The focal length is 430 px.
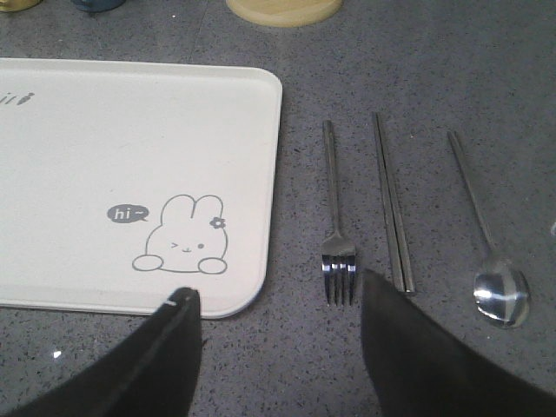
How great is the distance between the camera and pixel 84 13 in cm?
52.5

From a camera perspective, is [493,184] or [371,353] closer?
[371,353]

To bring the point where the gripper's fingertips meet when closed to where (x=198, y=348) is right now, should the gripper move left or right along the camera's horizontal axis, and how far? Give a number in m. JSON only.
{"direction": "left", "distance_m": 0.023}

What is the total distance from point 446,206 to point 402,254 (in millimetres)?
62

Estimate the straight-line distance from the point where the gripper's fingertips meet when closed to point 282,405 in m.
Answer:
0.160

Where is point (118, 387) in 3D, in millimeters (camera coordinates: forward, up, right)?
(69, -30, -25)

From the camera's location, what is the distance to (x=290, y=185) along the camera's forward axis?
35.3cm

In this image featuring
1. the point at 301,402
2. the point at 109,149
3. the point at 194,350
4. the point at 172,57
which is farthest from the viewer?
the point at 172,57

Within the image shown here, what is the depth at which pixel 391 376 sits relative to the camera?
94 millimetres

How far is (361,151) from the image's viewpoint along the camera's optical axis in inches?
14.79

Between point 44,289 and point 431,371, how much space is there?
0.290 m

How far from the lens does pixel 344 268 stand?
11.85 inches

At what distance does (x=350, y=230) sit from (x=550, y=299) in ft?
0.454

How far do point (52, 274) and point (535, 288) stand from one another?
0.333 metres

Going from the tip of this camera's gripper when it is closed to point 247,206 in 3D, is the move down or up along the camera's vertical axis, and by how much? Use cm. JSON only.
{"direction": "up", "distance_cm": 2.6}

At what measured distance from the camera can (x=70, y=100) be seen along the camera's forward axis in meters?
0.420

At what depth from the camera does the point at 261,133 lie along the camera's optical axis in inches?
15.29

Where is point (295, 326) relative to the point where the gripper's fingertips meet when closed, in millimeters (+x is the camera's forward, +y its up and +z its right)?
(162, -51, 10)

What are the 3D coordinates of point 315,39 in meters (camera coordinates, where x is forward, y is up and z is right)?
(0.485, 0.179, 0.046)

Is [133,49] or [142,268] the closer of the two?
[142,268]

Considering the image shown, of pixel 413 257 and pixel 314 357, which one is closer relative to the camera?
pixel 314 357

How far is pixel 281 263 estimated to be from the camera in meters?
0.307

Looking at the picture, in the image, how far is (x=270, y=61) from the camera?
0.460 meters

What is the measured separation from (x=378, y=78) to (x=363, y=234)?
194mm

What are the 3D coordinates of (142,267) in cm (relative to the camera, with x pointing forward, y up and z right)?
(30.5, -4.9, -9.5)

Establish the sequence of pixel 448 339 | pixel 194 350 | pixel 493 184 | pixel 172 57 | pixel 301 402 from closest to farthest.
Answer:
1. pixel 448 339
2. pixel 194 350
3. pixel 301 402
4. pixel 493 184
5. pixel 172 57

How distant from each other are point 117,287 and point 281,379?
12.7 centimetres
